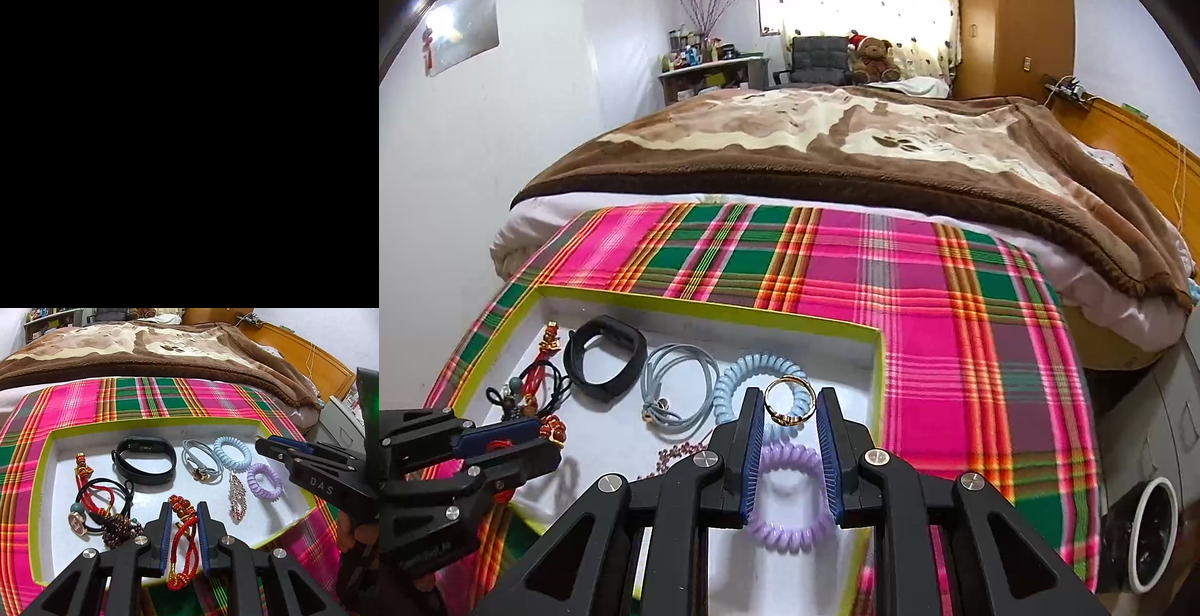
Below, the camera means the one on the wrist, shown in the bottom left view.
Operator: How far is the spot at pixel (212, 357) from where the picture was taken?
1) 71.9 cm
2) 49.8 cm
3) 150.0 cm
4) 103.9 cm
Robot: 1) 71.9 cm
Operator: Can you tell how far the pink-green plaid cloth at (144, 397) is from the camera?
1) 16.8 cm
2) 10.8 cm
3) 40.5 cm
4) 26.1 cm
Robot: 4) 26.1 cm
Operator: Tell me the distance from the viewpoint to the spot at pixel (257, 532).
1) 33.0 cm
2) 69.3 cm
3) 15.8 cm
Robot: 3) 15.8 cm
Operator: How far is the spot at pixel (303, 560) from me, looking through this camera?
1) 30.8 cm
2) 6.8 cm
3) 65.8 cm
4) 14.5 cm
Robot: 4) 14.5 cm
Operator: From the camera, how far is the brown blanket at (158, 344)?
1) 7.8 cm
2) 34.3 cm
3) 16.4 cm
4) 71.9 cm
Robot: 4) 71.9 cm
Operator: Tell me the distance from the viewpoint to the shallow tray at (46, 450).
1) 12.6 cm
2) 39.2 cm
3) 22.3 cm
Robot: 1) 12.6 cm
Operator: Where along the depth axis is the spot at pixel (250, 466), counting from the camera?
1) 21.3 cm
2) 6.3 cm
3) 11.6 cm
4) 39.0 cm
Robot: 1) 21.3 cm
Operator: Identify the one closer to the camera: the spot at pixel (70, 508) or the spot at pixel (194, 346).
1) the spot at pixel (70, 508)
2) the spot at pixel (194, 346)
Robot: 1) the spot at pixel (70, 508)
